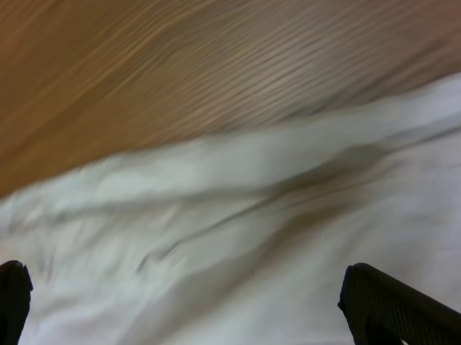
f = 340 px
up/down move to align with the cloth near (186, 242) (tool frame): Down: 0.10m.
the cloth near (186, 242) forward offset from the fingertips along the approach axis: 0.14m.
